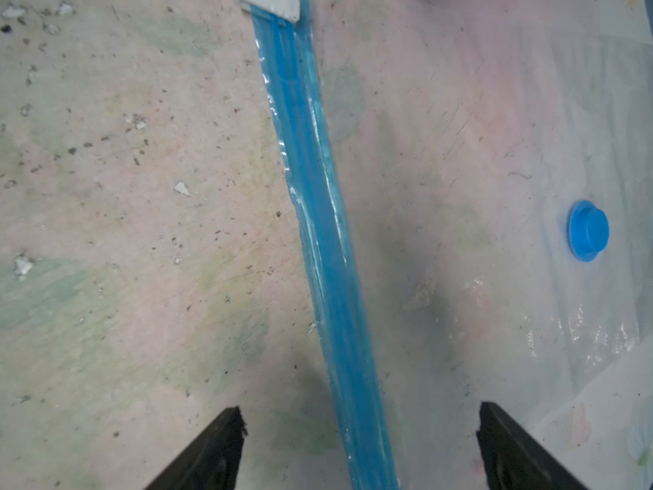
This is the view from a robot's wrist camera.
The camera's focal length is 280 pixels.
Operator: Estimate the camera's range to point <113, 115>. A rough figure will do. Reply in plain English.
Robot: About 134 mm.
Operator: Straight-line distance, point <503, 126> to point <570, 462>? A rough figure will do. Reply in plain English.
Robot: About 286 mm, straight-line.
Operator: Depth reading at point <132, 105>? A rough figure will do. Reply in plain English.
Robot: Roughly 137 mm.
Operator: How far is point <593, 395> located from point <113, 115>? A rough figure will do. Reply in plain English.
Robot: Just about 415 mm.
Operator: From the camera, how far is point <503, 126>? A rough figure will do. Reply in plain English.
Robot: That's 217 mm.
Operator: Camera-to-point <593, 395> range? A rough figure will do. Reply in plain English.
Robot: Estimated at 248 mm.
